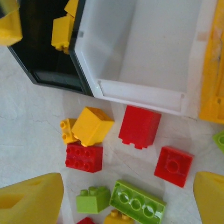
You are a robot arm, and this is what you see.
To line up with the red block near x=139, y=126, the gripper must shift right.
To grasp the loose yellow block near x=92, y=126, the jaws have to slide left.
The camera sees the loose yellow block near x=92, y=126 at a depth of 22.2 cm.
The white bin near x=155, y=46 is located 18.0 cm from the end effector's fingertips.
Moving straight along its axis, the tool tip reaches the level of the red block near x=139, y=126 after 10.0 cm.
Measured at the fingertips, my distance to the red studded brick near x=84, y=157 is 15.8 cm.
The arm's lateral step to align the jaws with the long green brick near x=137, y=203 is 1.3 cm right.
